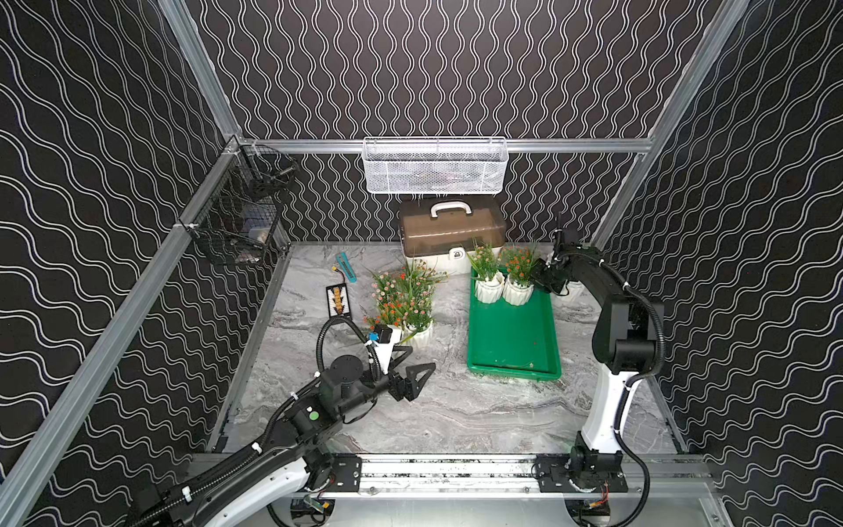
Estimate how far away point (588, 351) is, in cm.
96.4
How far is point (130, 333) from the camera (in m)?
0.57
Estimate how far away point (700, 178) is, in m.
0.79
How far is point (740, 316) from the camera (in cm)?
68.0
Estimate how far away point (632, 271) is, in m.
1.05
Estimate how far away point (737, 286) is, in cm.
68.8
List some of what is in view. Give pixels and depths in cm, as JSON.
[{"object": "teal handled tool", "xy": [351, 273], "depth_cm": 112.8}, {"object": "brown lidded storage box", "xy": [441, 231], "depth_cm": 96.8}]
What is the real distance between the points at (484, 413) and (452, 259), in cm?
44.7
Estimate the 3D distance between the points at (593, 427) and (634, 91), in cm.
83.8
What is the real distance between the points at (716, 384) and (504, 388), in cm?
46.8
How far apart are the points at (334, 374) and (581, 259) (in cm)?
56.6
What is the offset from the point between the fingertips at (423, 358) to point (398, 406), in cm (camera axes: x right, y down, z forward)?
-6.7, 16.0, 13.7
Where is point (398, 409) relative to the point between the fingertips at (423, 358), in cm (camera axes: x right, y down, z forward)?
-6.4, 16.7, 13.2
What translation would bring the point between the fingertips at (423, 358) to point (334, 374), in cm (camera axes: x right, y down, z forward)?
-15.0, -1.3, -16.7
